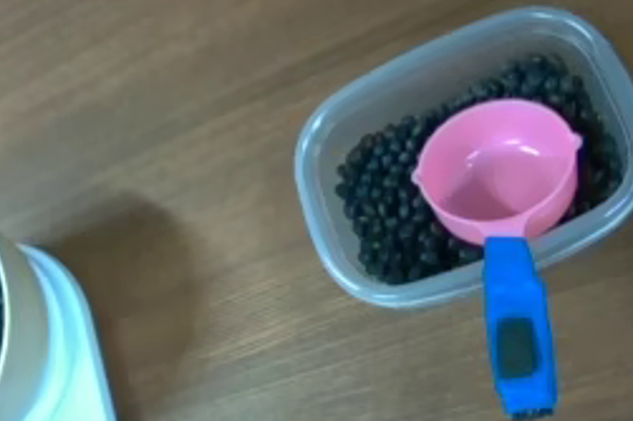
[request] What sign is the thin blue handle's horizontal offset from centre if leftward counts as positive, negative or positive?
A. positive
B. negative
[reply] B
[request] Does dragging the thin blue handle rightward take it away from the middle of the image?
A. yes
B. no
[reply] A
